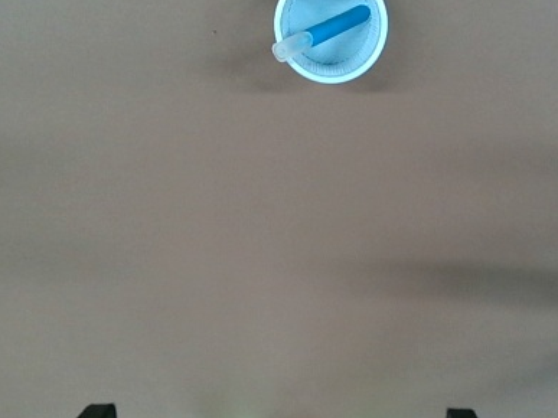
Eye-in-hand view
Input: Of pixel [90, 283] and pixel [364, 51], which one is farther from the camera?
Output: Pixel [90, 283]
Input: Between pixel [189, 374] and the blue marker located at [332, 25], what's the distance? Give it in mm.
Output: 441 millimeters
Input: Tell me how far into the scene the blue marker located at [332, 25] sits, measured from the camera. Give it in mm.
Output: 481 millimeters
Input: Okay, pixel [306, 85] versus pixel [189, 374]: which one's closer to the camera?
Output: Pixel [306, 85]
